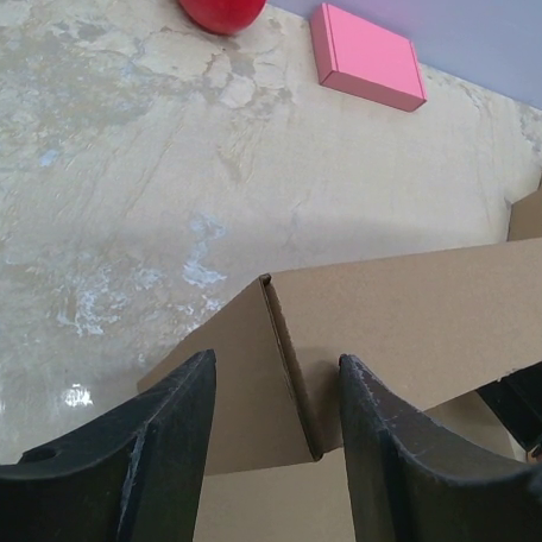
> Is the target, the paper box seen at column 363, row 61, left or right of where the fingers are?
right
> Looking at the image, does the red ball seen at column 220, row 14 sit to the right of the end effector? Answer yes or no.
no
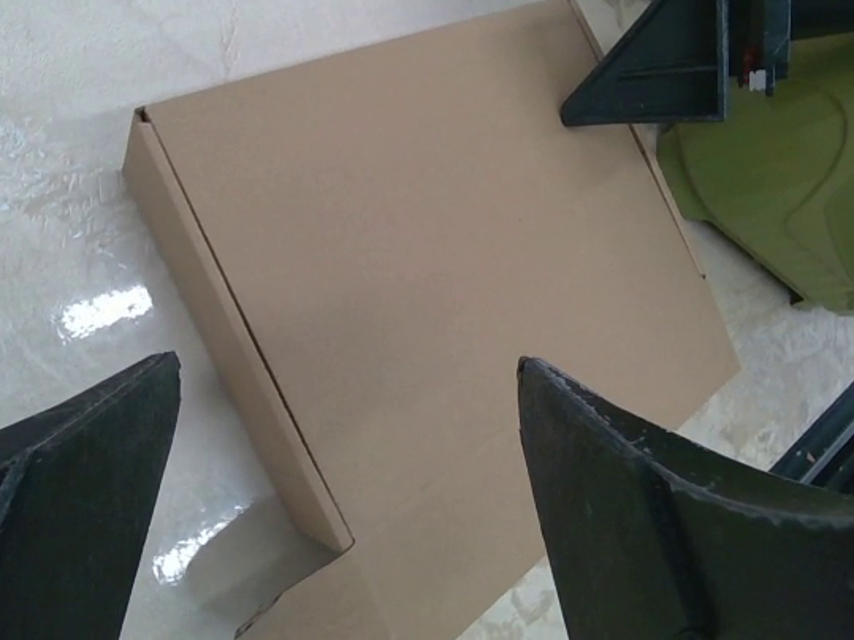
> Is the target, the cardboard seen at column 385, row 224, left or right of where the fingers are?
right
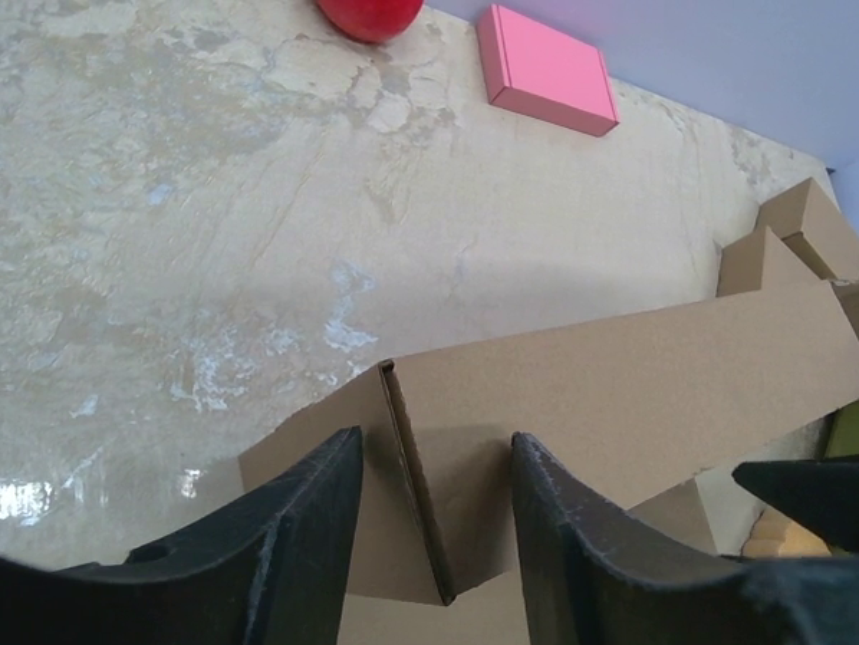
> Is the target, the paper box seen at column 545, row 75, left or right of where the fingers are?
right
